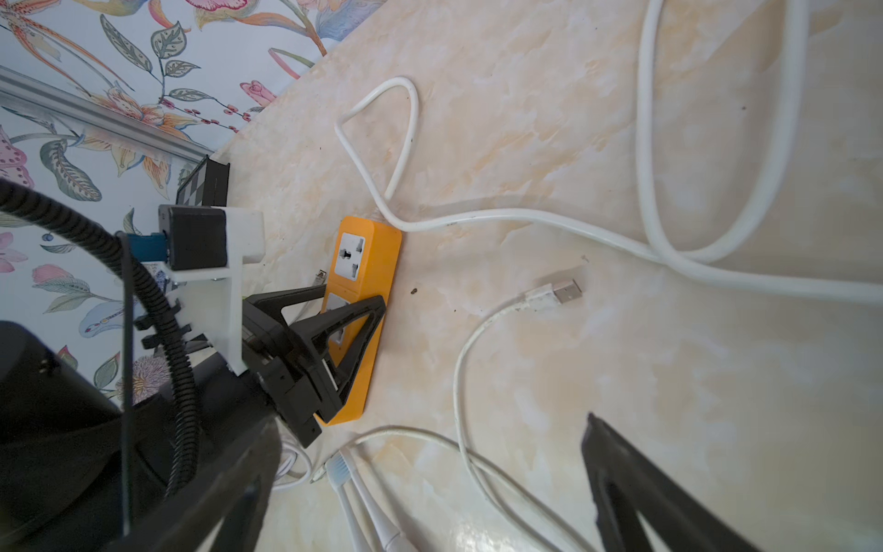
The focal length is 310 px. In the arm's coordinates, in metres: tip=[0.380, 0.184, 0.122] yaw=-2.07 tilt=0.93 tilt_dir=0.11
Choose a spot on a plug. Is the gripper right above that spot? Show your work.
Plug: pixel (564, 291)
Where the gripper would land: (548, 399)
Offset right in the image ≈ 0.015 m
Offset up in the image ≈ 0.058 m
Image right, in the arm's axes = (cos(yaw), sin(yaw)) = (cos(-2.07), sin(-2.07)) = (-0.479, -0.878)
Image up, in the arm's axes = (-sin(yaw), cos(yaw)) = (0.878, -0.479)
Move = offset right × image right + offset up × image up = 0.015 × (-0.479, -0.878) + 0.058 × (0.878, -0.479) = (0.044, -0.041) m
Goal = tip + move = (0.380, 0.184) + (0.044, -0.041) = (0.424, 0.143) m
Distance to move = √(0.044² + (-0.041)²) = 0.060 m
Lined up (within 0.02 m)? 0.060 ≥ 0.02, so no
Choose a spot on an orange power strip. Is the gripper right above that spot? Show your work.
Orange power strip: pixel (368, 282)
Where the gripper would land: (548, 399)
Offset right in the image ≈ -0.118 m
Offset up in the image ≈ 0.072 m
Image right, in the arm's axes = (cos(yaw), sin(yaw)) = (cos(-2.07), sin(-2.07)) = (-0.479, -0.878)
Image up, in the arm's axes = (-sin(yaw), cos(yaw)) = (0.878, -0.479)
Move = offset right × image right + offset up × image up = -0.118 × (-0.479, -0.878) + 0.072 × (0.878, -0.479) = (0.120, 0.069) m
Goal = tip + move = (0.380, 0.184) + (0.120, 0.069) = (0.500, 0.253) m
Distance to move = √(0.120² + 0.069²) = 0.138 m
Lined up (within 0.02 m)? 0.138 ≥ 0.02, so no
